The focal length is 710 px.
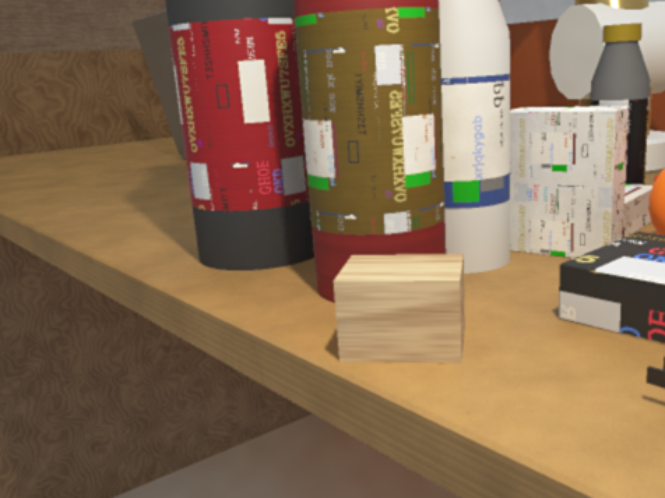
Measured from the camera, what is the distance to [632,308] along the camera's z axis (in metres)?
0.308

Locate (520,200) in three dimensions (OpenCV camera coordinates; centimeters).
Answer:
(12.2, -3.2, 45.2)

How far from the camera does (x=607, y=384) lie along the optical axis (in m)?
0.268

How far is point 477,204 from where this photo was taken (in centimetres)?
41.4

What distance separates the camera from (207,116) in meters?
0.446

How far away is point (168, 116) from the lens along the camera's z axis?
3.561ft

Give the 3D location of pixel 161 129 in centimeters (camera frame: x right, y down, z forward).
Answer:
(-36.3, -25.5, 153.7)

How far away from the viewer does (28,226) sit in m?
0.677

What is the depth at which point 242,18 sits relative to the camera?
0.429m

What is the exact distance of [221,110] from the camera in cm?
44.2

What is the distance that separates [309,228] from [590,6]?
1.390ft

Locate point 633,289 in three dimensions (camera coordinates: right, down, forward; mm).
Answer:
(133, 18, 306)

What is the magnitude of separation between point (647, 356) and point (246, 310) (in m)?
0.205

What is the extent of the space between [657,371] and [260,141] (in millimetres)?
280

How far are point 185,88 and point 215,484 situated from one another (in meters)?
1.338

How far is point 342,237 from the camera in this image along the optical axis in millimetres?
373
